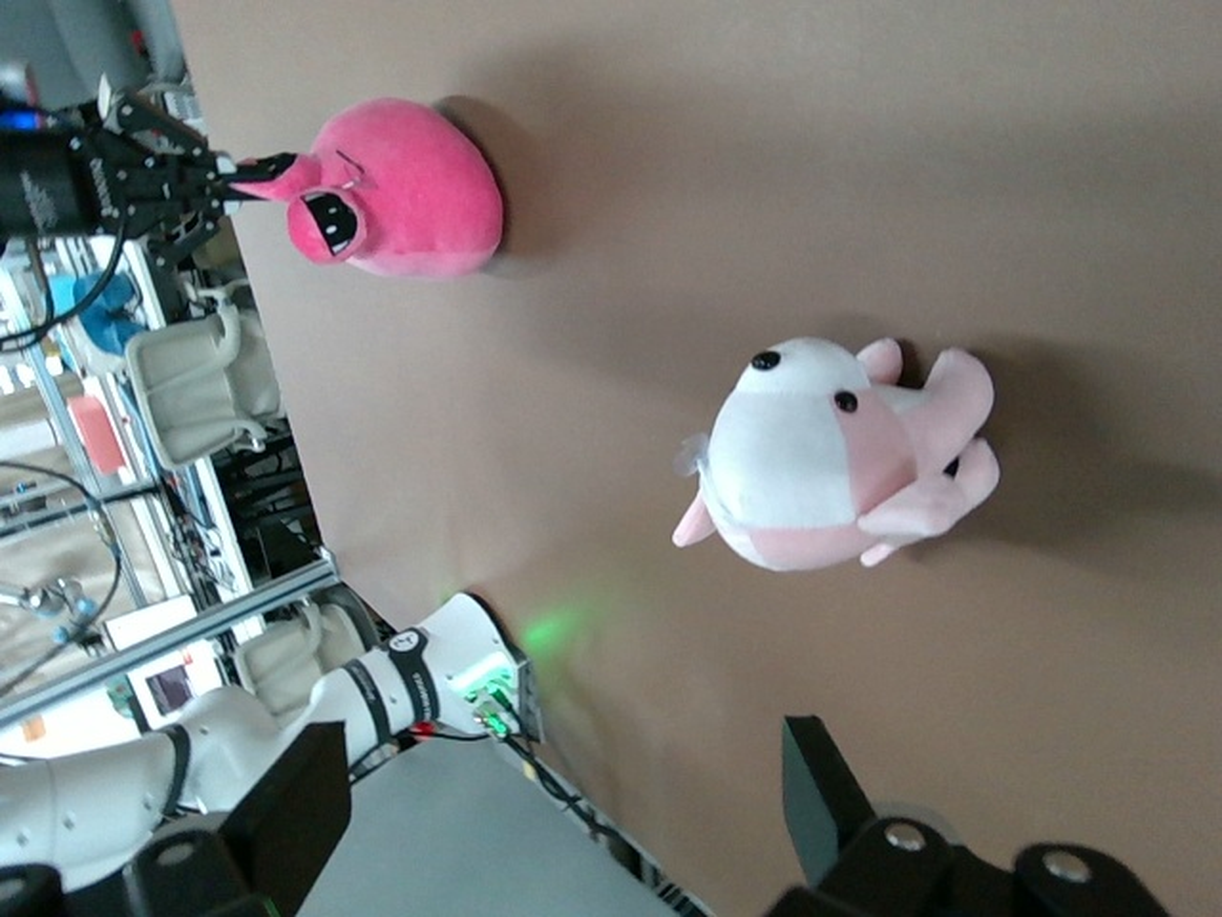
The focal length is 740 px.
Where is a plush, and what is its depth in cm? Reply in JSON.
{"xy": [829, 463], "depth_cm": 33.6}
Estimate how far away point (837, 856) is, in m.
0.11
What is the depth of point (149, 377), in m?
2.05
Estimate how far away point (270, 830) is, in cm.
11.5
